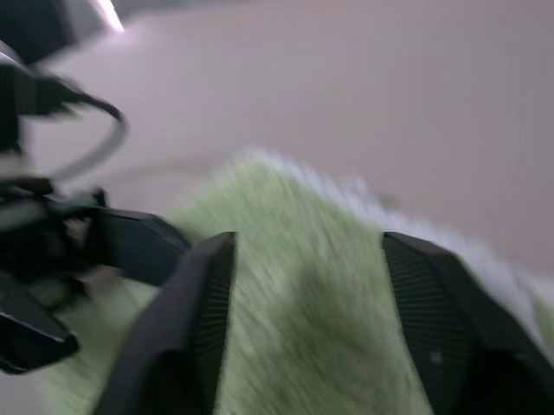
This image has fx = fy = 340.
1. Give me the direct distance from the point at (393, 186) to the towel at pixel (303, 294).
6.0 cm.
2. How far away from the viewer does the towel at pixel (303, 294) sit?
11.3 cm.
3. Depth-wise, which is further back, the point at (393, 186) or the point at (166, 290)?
The point at (393, 186).
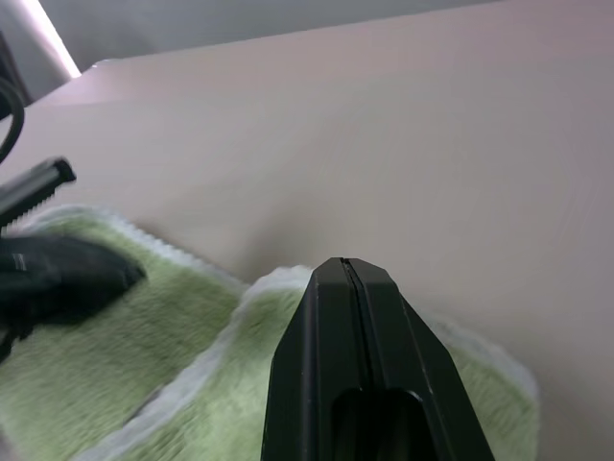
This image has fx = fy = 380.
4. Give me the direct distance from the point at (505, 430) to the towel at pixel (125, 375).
13.6 cm.
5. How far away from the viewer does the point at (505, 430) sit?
8.7 cm.
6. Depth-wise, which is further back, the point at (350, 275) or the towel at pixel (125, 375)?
The towel at pixel (125, 375).
